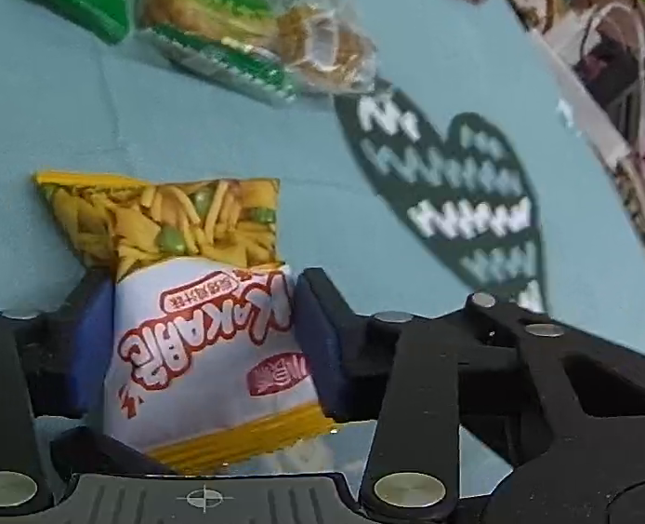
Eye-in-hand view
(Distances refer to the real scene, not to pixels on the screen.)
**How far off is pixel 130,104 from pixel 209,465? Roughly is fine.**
12 cm

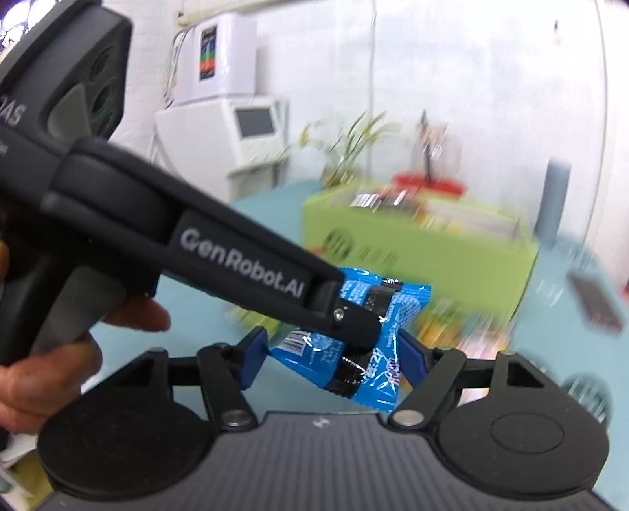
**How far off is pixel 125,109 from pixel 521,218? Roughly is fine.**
123 cm

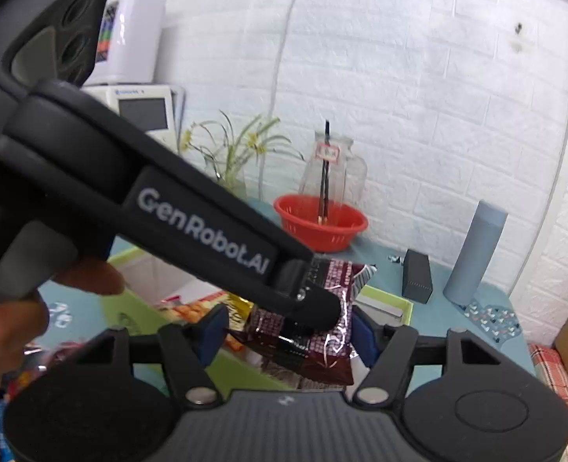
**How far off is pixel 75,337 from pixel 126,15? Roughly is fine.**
74 cm

